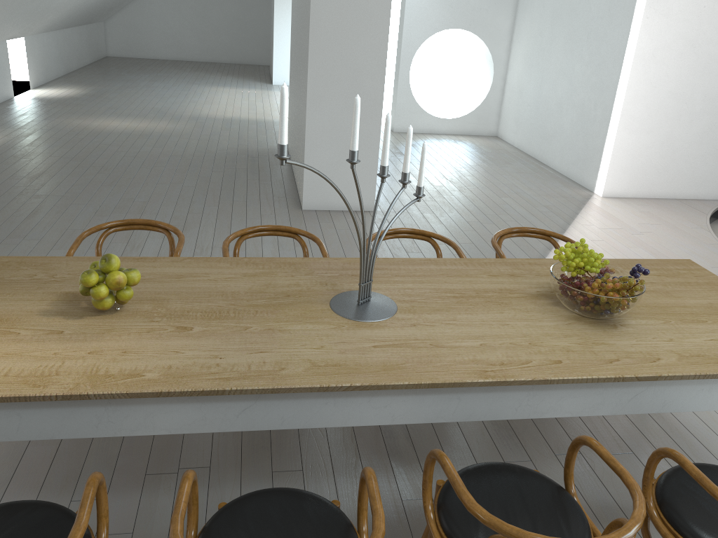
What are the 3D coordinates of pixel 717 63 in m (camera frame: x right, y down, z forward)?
(3.92, -2.04, 6.79)

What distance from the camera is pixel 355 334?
221 cm

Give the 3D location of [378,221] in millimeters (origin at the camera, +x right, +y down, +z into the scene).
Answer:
(187, -268, 5815)

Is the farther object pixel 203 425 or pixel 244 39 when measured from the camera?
pixel 244 39

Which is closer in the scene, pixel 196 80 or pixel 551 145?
pixel 551 145

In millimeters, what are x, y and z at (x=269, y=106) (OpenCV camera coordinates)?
(-1638, -2645, 11388)

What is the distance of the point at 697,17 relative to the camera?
6.56m

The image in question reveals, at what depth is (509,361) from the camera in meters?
2.12

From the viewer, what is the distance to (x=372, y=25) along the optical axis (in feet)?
17.8

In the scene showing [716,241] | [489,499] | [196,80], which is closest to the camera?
[489,499]

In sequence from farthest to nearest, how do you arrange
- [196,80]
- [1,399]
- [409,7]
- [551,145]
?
[196,80] > [409,7] > [551,145] > [1,399]

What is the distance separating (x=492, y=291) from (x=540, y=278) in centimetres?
31

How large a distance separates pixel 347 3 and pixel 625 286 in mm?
3930

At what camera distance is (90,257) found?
266 centimetres

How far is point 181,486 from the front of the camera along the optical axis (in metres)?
1.61

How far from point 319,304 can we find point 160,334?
60 centimetres

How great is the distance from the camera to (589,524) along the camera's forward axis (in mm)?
1923

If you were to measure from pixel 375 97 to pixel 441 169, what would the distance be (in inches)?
93.3

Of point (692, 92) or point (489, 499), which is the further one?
point (692, 92)

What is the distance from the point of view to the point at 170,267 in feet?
8.62

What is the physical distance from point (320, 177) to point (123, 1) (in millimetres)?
12455

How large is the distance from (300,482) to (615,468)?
1334 mm

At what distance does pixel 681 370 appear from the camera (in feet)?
7.01
